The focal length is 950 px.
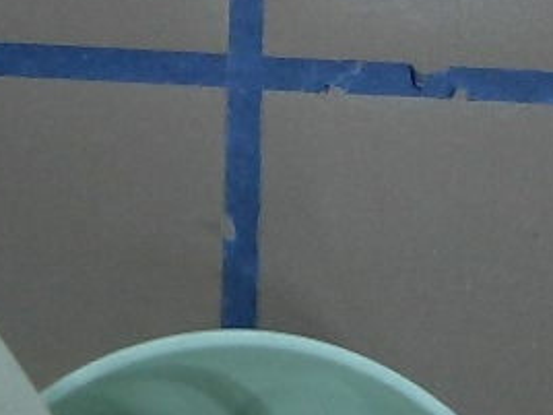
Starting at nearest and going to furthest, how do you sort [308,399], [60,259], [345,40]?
1. [308,399]
2. [60,259]
3. [345,40]

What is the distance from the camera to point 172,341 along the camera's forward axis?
199 millimetres

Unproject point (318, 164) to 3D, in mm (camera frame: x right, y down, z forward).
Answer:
(11, -12, 261)

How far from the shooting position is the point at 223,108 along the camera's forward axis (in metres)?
0.259

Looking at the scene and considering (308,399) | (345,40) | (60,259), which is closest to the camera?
(308,399)

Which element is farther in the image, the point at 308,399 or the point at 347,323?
the point at 347,323

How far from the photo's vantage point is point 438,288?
10.23 inches

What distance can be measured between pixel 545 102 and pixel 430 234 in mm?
52

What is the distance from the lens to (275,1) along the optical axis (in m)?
0.267

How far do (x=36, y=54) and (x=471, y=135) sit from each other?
0.401 ft

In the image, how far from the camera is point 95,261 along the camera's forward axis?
9.76 inches

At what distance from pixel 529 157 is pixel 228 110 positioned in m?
0.084

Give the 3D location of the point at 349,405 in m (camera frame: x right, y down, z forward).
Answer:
(0.016, 0.044, 0.221)

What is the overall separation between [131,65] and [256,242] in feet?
0.194

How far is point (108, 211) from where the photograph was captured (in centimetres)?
25.0

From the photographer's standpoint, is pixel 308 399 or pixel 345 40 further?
pixel 345 40

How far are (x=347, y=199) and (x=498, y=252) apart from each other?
0.043m

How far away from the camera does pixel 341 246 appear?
0.258 meters

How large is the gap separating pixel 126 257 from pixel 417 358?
0.080 m

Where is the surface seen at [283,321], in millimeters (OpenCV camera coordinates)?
(2, 29, 253)

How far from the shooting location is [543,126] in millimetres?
272

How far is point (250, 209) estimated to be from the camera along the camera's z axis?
0.840 ft
